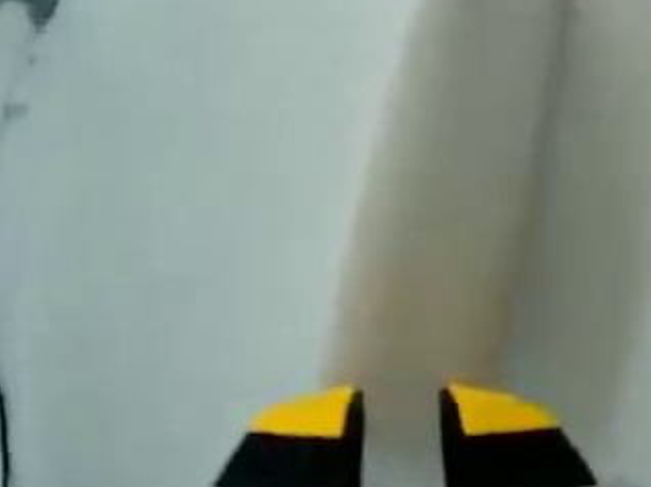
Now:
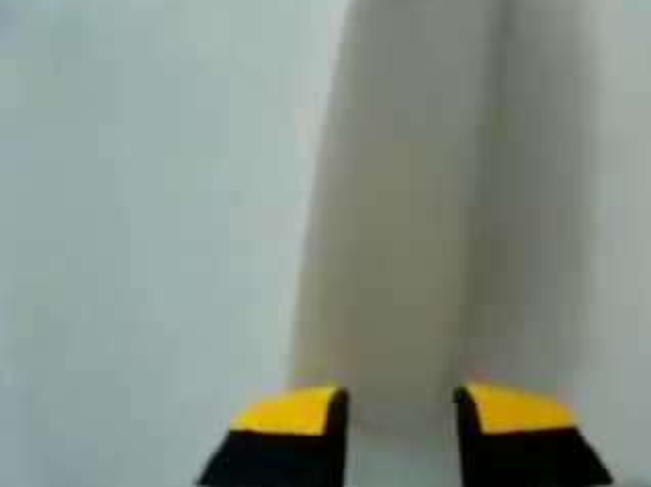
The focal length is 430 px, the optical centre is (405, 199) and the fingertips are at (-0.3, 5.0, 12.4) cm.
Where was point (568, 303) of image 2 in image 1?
[615, 327]
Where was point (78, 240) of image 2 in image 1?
[127, 232]
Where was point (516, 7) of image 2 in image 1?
[575, 29]
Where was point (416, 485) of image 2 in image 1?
out of view
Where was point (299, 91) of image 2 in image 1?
[357, 102]
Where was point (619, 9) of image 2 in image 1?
out of view
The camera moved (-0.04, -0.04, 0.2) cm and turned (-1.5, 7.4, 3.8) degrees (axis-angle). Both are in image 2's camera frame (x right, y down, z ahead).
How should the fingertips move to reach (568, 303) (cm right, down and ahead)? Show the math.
Match in image 1: (615, 327)
Lens distortion: too large to triangulate
Depth by eye ≈ 14.8 cm
Right of the camera ≈ 6.0 cm
Down from the camera ≈ 3.9 cm
Offset = (right, down, depth) − fingertips = (6.0, 3.9, 14.8) − (-0.3, 5.0, 12.4) = (6.3, -1.1, 2.4) cm
Between the fingers? no
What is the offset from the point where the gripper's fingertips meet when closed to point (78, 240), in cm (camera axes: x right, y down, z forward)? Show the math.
Match in image 1: (127, 232)
Lens distortion: too large to triangulate
Depth by eye ≈ 16.1 cm
Right of the camera ≈ -15.6 cm
Down from the camera ≈ 1.9 cm
Offset = (right, down, depth) − fingertips = (-15.6, 1.9, 16.1) − (-0.3, 5.0, 12.4) = (-15.3, -3.1, 3.7) cm
Between the fingers? no
